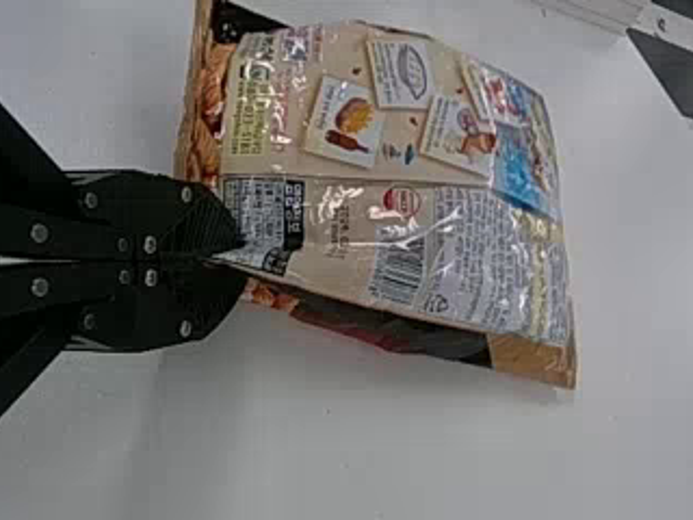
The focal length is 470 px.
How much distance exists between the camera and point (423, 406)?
0.675 feet

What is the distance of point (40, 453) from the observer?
0.158m

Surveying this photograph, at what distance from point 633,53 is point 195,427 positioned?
1.969 feet

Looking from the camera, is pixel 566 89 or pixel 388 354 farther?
pixel 566 89

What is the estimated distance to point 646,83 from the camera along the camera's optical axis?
1.582 feet

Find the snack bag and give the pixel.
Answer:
[358, 196]

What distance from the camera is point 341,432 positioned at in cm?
18.9

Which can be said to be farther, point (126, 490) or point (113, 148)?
point (113, 148)

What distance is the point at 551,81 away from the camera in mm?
413

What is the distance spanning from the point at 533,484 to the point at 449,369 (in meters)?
0.061

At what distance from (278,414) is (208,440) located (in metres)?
0.026

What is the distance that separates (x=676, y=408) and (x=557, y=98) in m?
0.273

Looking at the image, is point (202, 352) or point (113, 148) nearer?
point (202, 352)

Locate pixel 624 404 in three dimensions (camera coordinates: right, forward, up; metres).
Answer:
(0.150, 0.239, -0.078)

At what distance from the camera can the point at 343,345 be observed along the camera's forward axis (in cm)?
21.0

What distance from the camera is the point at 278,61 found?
0.710 ft

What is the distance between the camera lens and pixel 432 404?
20.7 cm

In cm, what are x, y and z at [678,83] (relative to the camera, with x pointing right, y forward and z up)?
(195.6, 257.3, 104.3)
